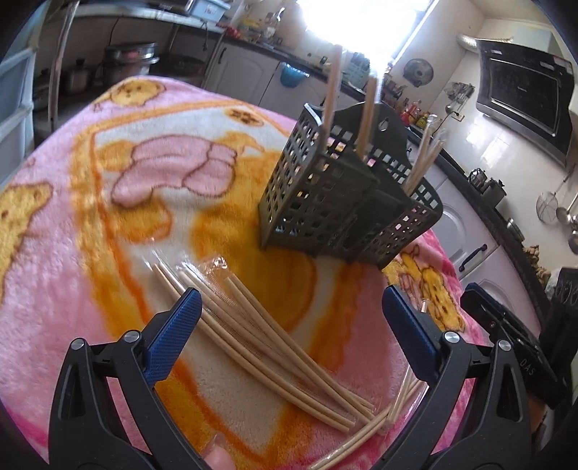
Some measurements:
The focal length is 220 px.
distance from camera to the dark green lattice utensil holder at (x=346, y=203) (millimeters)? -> 183 millimeters
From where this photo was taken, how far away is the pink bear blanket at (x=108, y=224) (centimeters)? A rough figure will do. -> 14 centimeters
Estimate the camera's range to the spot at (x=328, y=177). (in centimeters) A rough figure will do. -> 16 centimeters
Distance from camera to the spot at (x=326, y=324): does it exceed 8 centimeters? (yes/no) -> Yes
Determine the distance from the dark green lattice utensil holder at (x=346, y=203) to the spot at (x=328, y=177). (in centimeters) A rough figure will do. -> 3 centimeters
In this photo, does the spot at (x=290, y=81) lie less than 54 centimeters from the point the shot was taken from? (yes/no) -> No
